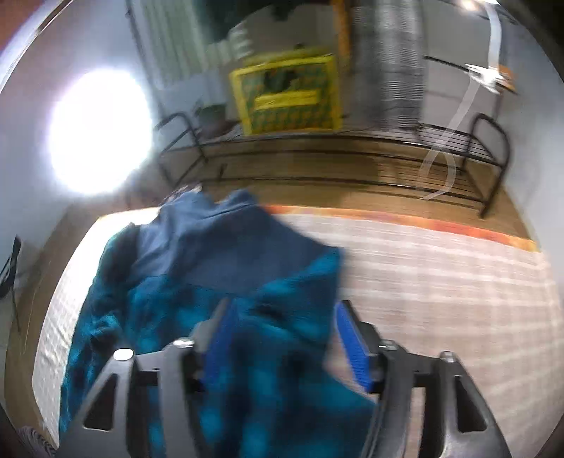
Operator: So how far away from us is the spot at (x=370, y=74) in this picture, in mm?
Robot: About 373 mm
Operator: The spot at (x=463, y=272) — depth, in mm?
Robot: About 214 mm
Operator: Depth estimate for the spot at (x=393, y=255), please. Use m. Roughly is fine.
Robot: About 0.25 m
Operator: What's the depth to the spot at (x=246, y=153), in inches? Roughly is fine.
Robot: About 44 in
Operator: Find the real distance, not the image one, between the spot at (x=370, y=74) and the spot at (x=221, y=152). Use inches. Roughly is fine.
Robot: About 39 in
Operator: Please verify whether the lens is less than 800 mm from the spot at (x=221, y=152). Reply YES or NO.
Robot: NO
